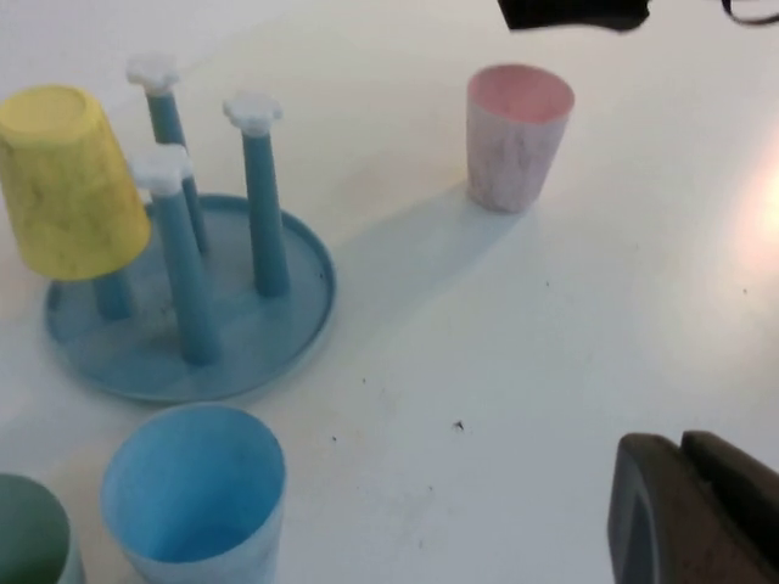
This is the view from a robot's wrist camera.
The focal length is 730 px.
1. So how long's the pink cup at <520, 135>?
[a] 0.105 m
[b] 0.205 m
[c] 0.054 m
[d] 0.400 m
[a] 0.105 m
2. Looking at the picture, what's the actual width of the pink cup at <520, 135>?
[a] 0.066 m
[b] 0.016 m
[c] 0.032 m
[a] 0.066 m
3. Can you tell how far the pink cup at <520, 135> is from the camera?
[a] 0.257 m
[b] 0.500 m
[b] 0.500 m
